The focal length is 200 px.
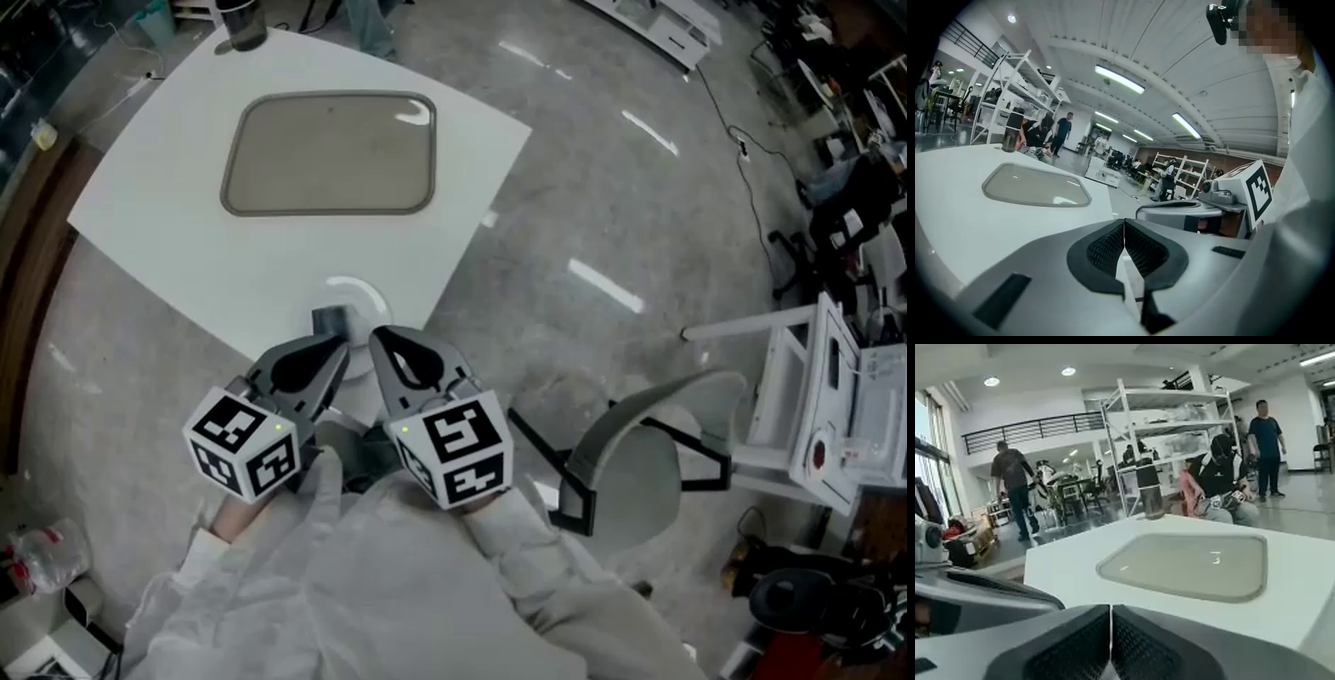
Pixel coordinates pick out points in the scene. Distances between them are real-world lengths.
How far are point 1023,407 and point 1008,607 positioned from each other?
8.168 m

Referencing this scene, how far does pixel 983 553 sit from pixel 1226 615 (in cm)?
316.0

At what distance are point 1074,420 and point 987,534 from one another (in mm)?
5568

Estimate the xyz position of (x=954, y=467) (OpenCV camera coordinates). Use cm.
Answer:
(-552.2, -144.8, 510.5)

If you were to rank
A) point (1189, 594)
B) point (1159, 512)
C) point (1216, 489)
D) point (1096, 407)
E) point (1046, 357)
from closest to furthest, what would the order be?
1. point (1189, 594)
2. point (1159, 512)
3. point (1216, 489)
4. point (1046, 357)
5. point (1096, 407)

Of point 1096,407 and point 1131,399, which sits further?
point 1096,407

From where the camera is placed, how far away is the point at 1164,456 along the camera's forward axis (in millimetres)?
2632

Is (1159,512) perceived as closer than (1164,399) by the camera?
Yes

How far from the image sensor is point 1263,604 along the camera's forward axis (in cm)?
24.3

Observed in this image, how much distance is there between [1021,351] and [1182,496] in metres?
2.664

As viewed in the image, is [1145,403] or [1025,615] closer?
[1025,615]

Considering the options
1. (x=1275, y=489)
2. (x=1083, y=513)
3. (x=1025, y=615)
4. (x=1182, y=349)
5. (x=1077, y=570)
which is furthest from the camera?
(x=1083, y=513)

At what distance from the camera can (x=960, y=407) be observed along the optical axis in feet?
17.863

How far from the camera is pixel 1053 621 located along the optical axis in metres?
0.080

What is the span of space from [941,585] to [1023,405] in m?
8.174

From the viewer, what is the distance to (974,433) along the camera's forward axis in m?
5.825

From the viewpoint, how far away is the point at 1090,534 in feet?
2.639

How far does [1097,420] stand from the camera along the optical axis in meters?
7.199

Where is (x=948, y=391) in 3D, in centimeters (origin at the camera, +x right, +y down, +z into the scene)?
(-565.1, -390.5, 439.7)

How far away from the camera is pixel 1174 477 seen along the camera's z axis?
2402mm

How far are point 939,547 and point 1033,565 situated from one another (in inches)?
19.68

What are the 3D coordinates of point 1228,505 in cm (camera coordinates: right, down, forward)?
(83.3, -5.1, 150.6)

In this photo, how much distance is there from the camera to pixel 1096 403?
23.390 ft
